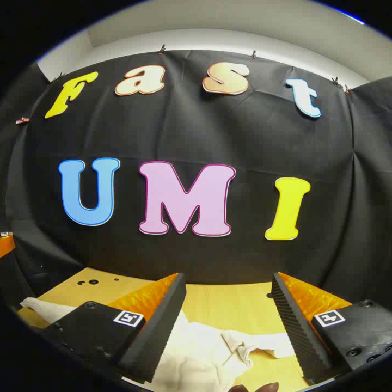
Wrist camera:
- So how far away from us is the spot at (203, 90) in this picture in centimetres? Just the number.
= 66.6
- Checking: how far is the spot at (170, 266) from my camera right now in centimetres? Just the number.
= 72.5
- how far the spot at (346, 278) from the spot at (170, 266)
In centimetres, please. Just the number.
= 87.0
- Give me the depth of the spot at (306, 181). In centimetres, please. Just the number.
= 67.0
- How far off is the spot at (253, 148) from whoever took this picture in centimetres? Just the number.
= 66.7
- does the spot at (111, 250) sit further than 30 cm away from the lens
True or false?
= True
